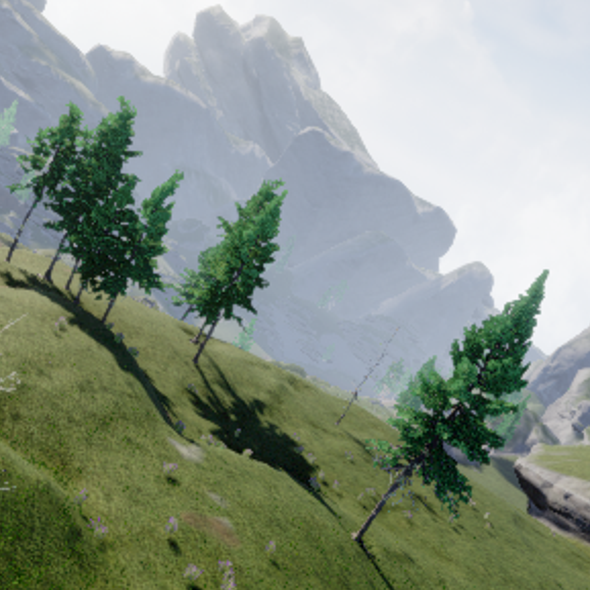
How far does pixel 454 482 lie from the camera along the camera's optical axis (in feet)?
100

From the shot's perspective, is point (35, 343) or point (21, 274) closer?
point (35, 343)

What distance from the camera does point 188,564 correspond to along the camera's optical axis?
73.5 feet

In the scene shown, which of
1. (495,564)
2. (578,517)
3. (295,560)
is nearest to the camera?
(295,560)

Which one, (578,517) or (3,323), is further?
(578,517)

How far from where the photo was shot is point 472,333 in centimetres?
3261

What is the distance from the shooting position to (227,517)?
89.2 feet

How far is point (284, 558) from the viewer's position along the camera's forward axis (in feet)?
89.4

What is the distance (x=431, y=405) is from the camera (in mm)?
31480

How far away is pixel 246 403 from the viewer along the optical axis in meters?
45.0

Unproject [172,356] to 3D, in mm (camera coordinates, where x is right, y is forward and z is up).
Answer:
(-8813, 44922, -4191)

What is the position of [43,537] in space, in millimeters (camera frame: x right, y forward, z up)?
(-7526, 18807, -7161)

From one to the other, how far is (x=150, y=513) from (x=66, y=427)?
5.52 m

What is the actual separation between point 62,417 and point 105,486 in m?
3.93

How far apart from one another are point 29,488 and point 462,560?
2862 centimetres

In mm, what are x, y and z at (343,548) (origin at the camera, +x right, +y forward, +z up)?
(1933, 31536, -11591)

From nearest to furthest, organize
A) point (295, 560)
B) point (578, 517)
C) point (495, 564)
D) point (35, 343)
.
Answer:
point (295, 560) < point (35, 343) < point (495, 564) < point (578, 517)

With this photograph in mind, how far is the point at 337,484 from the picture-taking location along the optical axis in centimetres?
4022

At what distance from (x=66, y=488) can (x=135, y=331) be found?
23528 mm

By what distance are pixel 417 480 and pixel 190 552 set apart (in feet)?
90.1

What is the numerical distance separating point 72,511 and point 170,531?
407cm

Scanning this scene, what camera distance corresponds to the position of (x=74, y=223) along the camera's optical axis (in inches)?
1657

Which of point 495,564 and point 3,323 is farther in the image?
point 495,564
